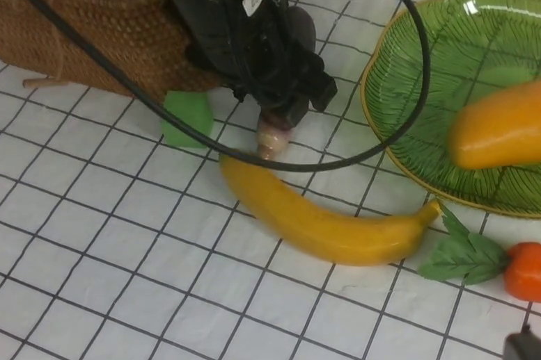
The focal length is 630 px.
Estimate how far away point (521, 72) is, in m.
0.570
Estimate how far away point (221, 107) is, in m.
0.581
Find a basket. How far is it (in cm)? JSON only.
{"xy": [114, 10], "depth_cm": 48.9}
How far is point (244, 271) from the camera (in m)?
0.492
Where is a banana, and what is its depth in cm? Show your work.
Location: (352, 241)
Edges: (240, 201), (421, 239)
Size in the image = sqrt((421 - 240)^2 + (239 - 201)^2) = 185 px
True size ≈ 14.6 cm
Distance from the camera = focal length * true size / size in the image = 630 * 14.6 / 185 = 49.7 cm
